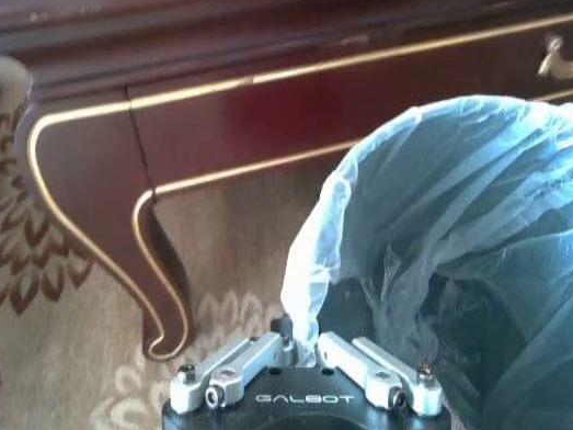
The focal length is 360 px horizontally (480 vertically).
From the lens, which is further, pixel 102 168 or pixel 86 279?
pixel 86 279

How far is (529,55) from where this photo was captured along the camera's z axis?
488 millimetres

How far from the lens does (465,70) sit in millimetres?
472

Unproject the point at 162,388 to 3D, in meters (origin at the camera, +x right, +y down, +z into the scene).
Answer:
(-0.205, 0.215, 0.583)

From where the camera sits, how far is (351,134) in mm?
488

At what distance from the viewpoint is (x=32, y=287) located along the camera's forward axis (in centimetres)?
69.0

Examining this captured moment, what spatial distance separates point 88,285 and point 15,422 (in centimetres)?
20.5

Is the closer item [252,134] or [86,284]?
[252,134]

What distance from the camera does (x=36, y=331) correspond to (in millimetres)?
635

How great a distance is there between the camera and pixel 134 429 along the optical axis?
54.8 centimetres

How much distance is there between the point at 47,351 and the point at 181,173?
40.4 cm

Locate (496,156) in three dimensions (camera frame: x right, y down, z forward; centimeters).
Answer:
(15.1, -3.2, 26.0)

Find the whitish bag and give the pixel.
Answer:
(435, 194)

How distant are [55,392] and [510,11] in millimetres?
774

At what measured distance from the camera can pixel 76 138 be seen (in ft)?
1.201

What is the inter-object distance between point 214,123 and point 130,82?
94 mm

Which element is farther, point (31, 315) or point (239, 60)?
point (31, 315)

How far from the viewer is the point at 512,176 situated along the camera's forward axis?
0.872 feet
